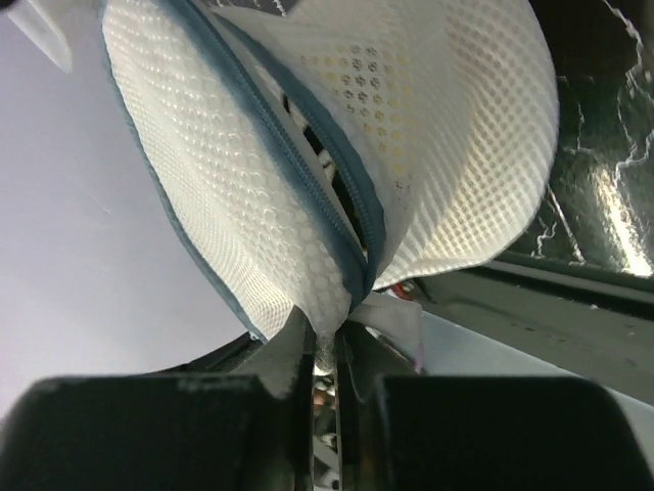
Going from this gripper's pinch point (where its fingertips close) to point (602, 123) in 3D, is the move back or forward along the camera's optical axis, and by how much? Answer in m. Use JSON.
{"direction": "forward", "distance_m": 0.026}

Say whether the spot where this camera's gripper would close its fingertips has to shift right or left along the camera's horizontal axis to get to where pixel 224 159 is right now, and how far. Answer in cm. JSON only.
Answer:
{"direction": "left", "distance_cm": 2.4}

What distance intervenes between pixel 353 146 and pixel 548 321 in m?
0.307

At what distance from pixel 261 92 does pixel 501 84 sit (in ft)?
0.278

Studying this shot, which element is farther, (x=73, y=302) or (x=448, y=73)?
(x=73, y=302)

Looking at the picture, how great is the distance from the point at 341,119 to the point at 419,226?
4.7 cm

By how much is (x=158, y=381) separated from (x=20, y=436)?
0.035 feet

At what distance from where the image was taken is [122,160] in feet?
2.169

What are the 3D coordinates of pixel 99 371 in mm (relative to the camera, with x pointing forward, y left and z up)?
(702, 410, -216)

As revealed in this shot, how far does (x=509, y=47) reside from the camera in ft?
0.403

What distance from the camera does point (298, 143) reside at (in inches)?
3.47

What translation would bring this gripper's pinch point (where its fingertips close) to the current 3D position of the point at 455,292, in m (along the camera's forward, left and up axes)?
(0.285, -0.137, -0.026)

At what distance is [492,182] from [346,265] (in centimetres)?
7.7

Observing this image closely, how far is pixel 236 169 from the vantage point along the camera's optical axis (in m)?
0.094

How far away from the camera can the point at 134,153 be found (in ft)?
2.190

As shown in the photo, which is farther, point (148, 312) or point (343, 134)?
point (148, 312)

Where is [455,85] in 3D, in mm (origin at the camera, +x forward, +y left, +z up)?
(128, -40, 53)

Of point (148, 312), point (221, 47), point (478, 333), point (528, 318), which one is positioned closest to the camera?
point (221, 47)

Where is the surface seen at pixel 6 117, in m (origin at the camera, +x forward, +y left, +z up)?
(0.583, 0.478, 0.195)

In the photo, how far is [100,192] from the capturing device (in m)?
0.656

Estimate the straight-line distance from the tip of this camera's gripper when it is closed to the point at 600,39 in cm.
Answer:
14.4

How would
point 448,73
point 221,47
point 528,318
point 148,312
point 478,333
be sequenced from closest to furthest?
point 221,47 → point 448,73 → point 528,318 → point 478,333 → point 148,312

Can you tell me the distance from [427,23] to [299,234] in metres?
0.081

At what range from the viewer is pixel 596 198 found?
0.682 feet

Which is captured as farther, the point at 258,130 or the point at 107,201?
the point at 107,201

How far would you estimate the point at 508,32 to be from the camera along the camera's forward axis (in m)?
0.121

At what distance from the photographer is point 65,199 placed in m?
0.635
